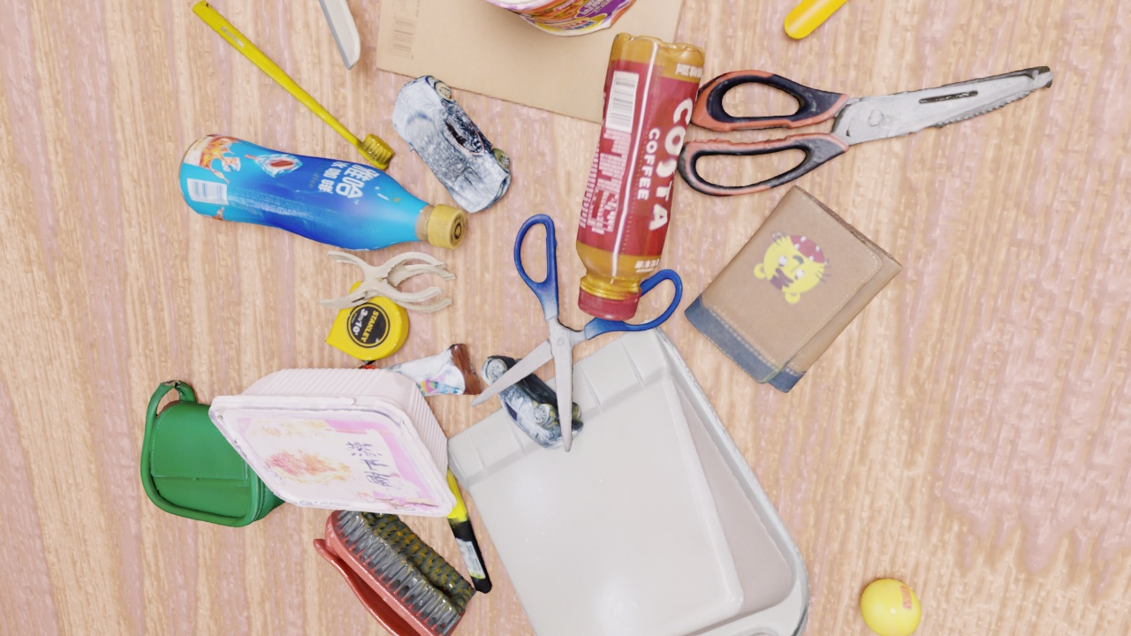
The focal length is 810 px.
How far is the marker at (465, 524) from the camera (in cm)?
69.0
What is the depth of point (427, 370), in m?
0.635
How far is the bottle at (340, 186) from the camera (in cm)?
60.3
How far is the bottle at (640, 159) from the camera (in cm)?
51.4
